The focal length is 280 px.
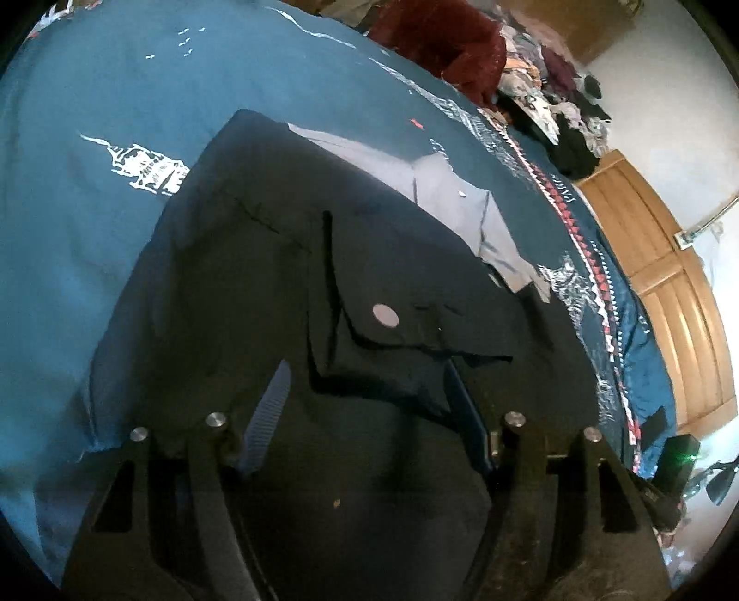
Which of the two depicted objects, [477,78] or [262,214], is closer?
[262,214]

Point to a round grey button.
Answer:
[386, 315]

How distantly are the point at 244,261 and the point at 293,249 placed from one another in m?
0.03

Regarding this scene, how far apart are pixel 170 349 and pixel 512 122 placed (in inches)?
56.78

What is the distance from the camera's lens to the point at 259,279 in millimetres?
151

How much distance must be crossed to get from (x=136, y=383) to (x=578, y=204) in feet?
3.78

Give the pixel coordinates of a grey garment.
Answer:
(444, 185)

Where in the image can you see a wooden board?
(665, 287)

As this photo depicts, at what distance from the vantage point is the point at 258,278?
152 millimetres

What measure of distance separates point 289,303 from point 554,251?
45.0cm

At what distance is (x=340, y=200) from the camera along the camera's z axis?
0.20 metres

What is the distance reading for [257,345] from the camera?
0.13 meters

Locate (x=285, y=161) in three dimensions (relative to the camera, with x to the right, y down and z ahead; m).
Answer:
(-0.062, -0.105, 0.195)

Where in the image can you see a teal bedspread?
(93, 139)

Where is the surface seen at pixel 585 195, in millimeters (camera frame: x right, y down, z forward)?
(1010, -477, 966)

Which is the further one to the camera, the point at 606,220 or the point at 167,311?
the point at 606,220

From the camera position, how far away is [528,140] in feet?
3.11

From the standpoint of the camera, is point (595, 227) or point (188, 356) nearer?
point (188, 356)

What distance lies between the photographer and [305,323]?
15.4 cm

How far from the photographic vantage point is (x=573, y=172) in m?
0.95

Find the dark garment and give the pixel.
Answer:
(287, 259)

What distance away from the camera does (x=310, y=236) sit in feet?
0.59
